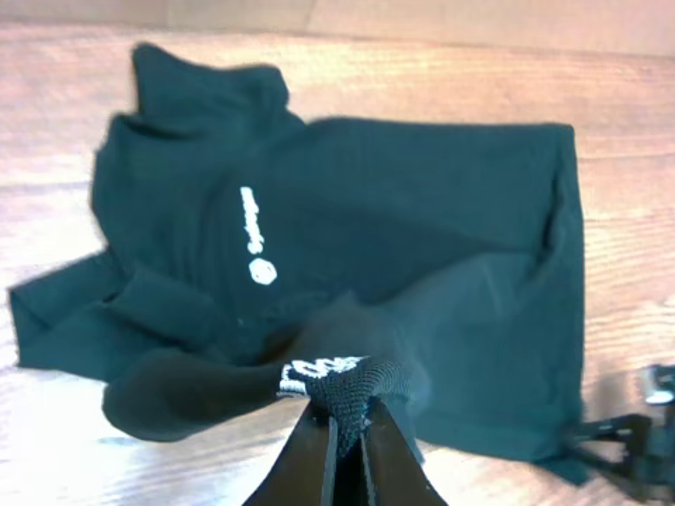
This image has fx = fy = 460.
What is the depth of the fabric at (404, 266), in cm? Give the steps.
Actual size: about 51.1 cm
Opposite edges: (107, 238), (583, 283)
Size in pixels = sqrt((583 - 107)^2 + (283 - 238)^2) = 478 px
Distance = focal length * actual size / size in pixels = 460 * 51.1 / 478 = 49.2 cm
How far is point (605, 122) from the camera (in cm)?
64.9
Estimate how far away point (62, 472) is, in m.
0.337
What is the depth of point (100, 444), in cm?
34.9
